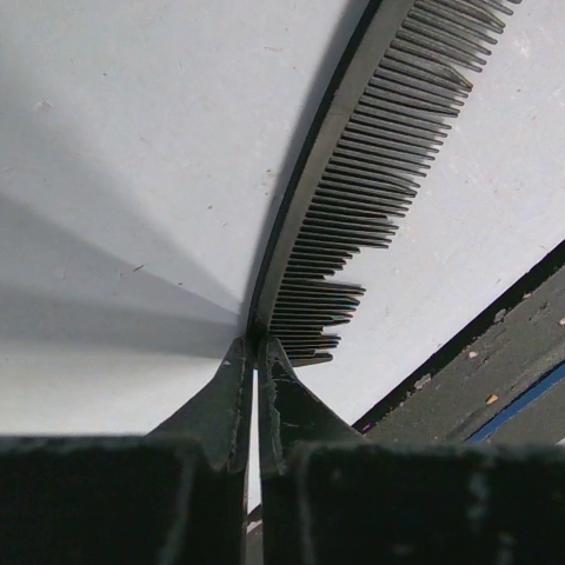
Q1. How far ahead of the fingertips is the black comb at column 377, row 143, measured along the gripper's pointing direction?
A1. 0.8 inches

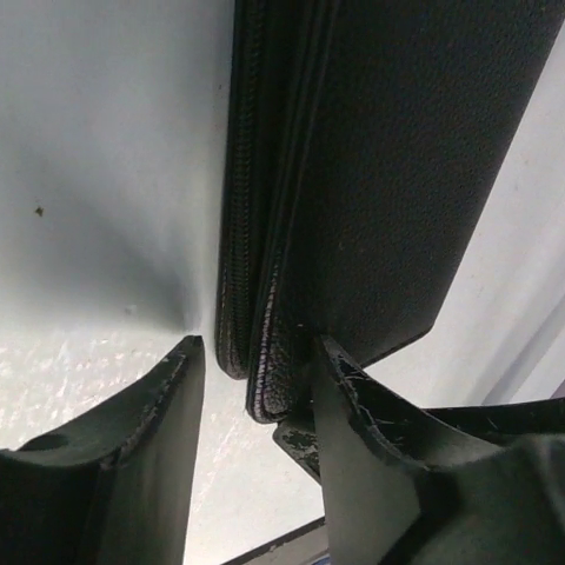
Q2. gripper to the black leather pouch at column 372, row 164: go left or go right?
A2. right

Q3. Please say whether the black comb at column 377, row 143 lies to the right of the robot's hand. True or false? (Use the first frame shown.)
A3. true

